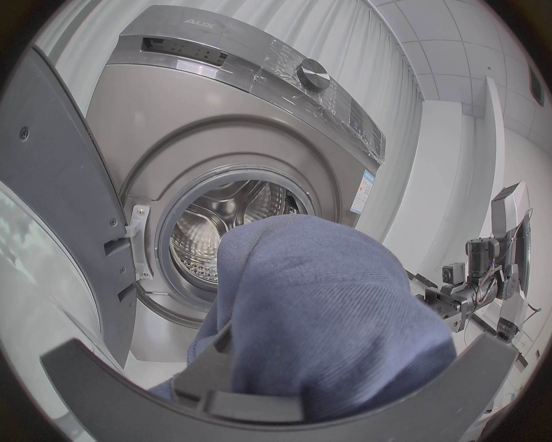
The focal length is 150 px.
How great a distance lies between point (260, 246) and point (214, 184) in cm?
15.3

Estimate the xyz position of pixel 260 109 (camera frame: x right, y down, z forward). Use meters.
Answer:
(-0.021, -0.156, 0.181)

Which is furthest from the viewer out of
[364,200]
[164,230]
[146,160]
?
[364,200]

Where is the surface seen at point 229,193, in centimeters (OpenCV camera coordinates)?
(-16.1, -9.4, 50.3)

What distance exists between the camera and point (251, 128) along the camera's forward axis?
19.5 centimetres

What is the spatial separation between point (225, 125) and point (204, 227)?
412 mm

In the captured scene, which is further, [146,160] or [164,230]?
[164,230]

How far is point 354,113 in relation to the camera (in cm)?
25.1

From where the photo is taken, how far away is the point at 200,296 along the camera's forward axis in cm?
27.8

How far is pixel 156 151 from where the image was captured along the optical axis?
5.89 inches

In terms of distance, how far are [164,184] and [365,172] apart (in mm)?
417

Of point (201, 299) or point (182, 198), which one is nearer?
point (182, 198)

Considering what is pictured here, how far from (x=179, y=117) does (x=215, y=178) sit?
0.314ft

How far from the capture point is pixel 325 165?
0.274m

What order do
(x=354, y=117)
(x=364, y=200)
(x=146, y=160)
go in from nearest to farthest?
(x=146, y=160)
(x=354, y=117)
(x=364, y=200)

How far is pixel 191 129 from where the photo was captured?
6.25 inches

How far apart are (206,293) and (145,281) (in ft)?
0.466

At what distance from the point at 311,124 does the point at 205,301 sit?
15.67 inches

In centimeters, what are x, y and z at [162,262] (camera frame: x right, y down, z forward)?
(-18.6, 6.8, 20.4)

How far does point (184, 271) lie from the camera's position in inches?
11.45

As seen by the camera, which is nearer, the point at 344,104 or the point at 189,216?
the point at 344,104

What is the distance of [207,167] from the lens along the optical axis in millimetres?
191

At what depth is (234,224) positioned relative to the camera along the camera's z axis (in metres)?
0.547
